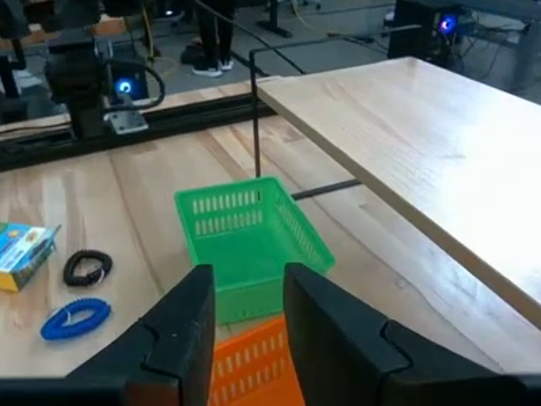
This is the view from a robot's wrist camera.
Q1. The spot at pixel (57,316) and the spot at pixel (501,269): which of them is farther from the lens? Tell me briefly.
A1. The spot at pixel (57,316), by depth.

Q2. The spot at pixel (447,142) and the spot at pixel (424,194): which of them is farther from the lens? Tell me briefly.
A2. The spot at pixel (447,142), by depth.

Q3. The spot at pixel (487,157) and the spot at pixel (88,20): which of them is farther from the lens? Tell me briefly.
A3. The spot at pixel (88,20), by depth.

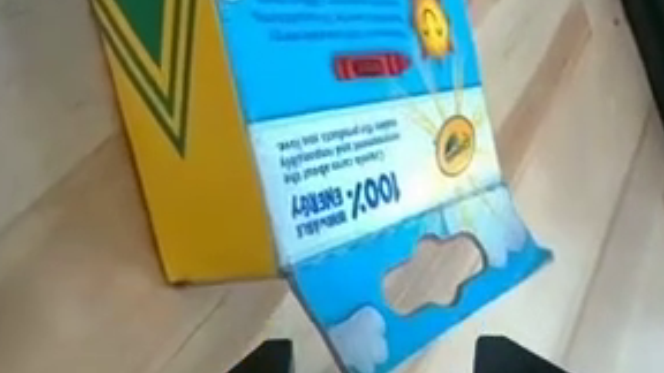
Q4. The spot at pixel (222,164) and the spot at pixel (566,330): which of them is farther from the lens? Tell me briefly.
A4. The spot at pixel (566,330), by depth.

Q5. The spot at pixel (439,139) and the spot at pixel (12,229): which of them is farther from the lens? Tell me briefly.
A5. The spot at pixel (439,139), by depth.

Q6. The spot at pixel (494,362) and the spot at pixel (450,65): which of them is farther from the lens? Tell me briefly.
A6. The spot at pixel (450,65), by depth.

